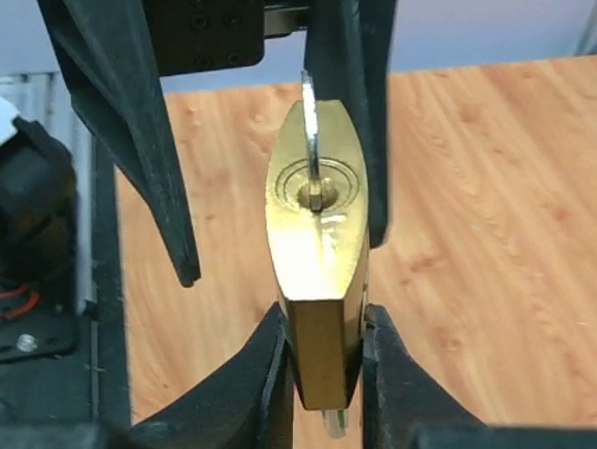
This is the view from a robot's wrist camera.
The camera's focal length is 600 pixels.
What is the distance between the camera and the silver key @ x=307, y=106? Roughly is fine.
approximately 0.10 metres

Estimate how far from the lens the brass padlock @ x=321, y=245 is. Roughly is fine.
approximately 0.09 metres

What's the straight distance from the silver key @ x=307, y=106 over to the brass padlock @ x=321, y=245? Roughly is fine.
approximately 0.02 metres

